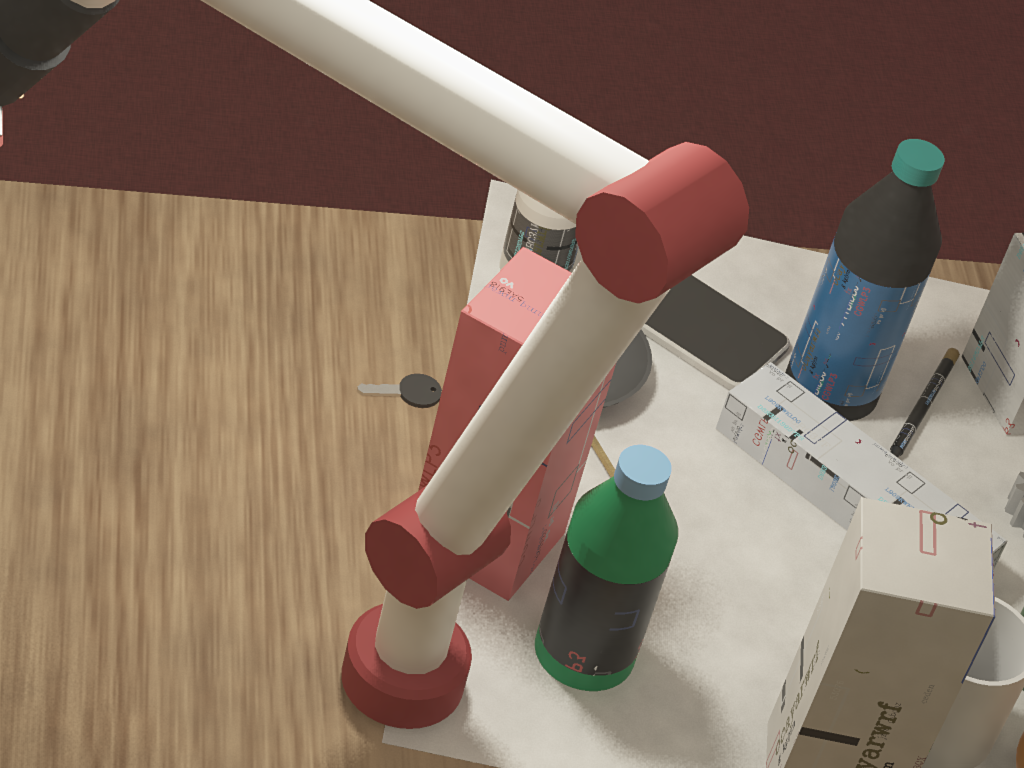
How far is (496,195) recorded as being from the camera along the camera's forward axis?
1856mm

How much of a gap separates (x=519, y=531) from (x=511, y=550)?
1.8 centimetres

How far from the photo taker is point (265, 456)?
1.643 m

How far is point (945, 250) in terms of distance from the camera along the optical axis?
3.216 m

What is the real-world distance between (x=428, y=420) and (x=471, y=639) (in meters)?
0.178

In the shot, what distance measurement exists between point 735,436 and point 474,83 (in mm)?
527

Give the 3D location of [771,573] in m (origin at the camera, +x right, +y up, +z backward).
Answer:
(0.162, -0.118, -1.652)

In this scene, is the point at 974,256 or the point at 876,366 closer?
the point at 876,366

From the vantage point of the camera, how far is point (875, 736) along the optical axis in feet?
4.792

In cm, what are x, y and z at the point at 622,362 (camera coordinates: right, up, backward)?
(7.3, 1.4, -174.9)

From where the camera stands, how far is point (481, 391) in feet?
4.934

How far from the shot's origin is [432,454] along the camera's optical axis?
5.104 ft

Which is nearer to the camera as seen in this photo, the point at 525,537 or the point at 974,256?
the point at 525,537

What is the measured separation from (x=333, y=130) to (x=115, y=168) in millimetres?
276

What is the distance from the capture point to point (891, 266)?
1661 mm

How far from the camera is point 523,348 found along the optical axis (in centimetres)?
130.6
